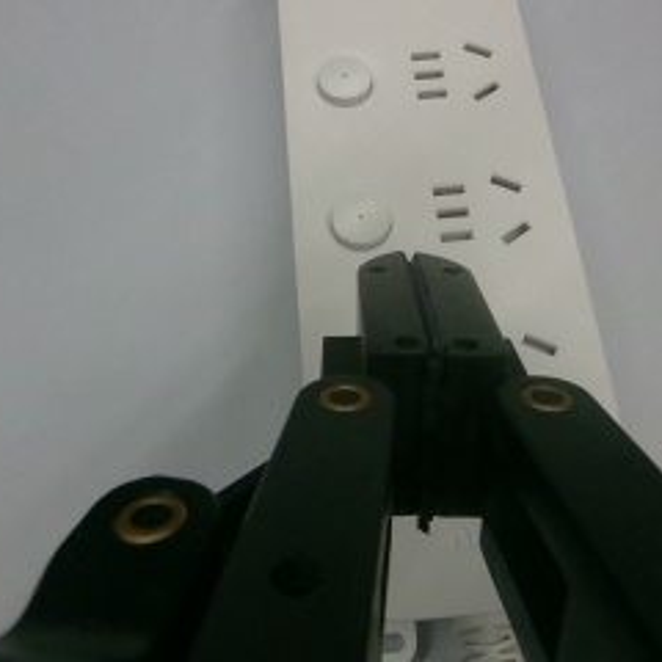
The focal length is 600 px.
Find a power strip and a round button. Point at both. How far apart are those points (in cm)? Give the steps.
Power strip: at (426, 175), depth ≈ 15.3 cm
Round button: at (343, 75), depth ≈ 16.1 cm
Gap in the image plane ≈ 3.6 cm
Depth gap = 16.1 - 15.3 = 0.8 cm
Straight-line distance = √(gap in the image plane² + depth gap²) = √(3.6² + 0.8²) = 3.7 cm
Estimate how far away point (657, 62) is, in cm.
20.1
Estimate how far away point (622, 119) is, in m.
0.194
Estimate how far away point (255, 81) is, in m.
0.198
